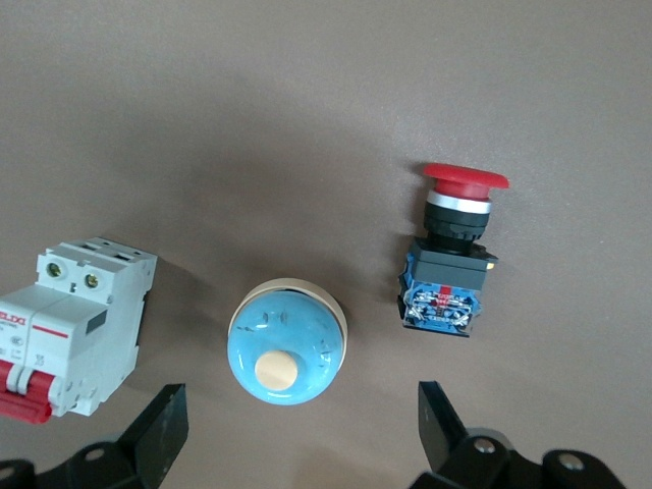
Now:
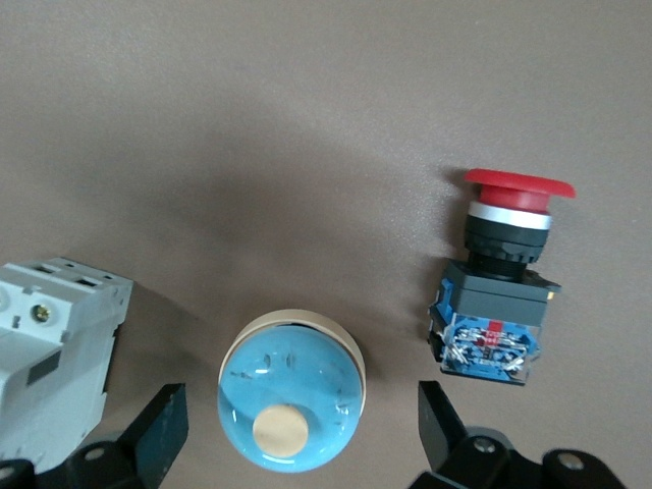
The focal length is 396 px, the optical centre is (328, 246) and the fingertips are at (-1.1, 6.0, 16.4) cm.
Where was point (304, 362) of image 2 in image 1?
[294, 319]
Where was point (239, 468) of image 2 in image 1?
[246, 401]
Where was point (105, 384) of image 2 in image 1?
[137, 339]
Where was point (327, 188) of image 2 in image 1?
[315, 176]
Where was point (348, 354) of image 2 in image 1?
[331, 313]
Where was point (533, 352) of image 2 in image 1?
[476, 311]
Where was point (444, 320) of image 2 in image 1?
[407, 286]
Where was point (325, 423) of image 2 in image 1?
[311, 365]
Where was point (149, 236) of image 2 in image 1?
[169, 219]
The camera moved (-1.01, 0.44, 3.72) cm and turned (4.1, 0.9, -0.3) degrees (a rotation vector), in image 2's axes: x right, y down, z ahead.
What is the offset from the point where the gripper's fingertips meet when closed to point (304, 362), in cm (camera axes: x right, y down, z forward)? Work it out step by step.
In image 1: (294, 319)
Lens distortion: small
Without the rotation = (294, 319) rotated by (-4.1, -0.9, 0.3) degrees = (287, 349)
Disparity in x = 287 - 304 = -17 px
Pixels from centre = 287 - 328 = -41 px
Depth = (focal length · move right - pixels from centre · move ahead) / disparity = (396 · (-1.01) - (-41) · 3.72) / (-17) = (-399.96 - (-152.52)) / (-17) = -247.44 / (-17) = 14.6 cm
Right of the camera = (x - centre x) · depth / focal length = (304 - 328) · 14.6 / 396 = -0.9 cm
Down from the camera = (y - centre y) · depth / focal length = (362 - 246) · 14.6 / 396 = 4.3 cm
From the fingertips = (right, down, depth) - fingertips = (-0.9, 4.3, 14.6) - (-1.1, 6.0, 16.4) = (0.2, -1.7, -1.8) cm
Would closing now pinch that exact spot? no
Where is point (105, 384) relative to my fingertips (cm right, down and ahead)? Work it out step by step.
In image 1: (137, 339)
Lens distortion: small
Without the rotation = (137, 339) rotated by (-4.1, -0.9, 0.3) degrees = (125, 369)
Disparity in x = 125 - 105 = 20 px
Pixels from centre = 125 - 328 = -203 px
Depth = (focal length · move right - pixels from centre · move ahead) / disparity = (396 · (-1.01) - (-203) · 3.72) / 20 = (-399.96 - (-755.16)) / 20 = 355.2 / 20 = 17.8 cm
Right of the camera ≈ -10.2 cm
Down from the camera ≈ 6.3 cm
From the fingertips = (right, down, depth) - fingertips = (-10.2, 6.3, 17.8) - (-1.1, 6.0, 16.4) = (-9.1, 0.3, 1.4) cm
Would closing now pinch that exact spot? no
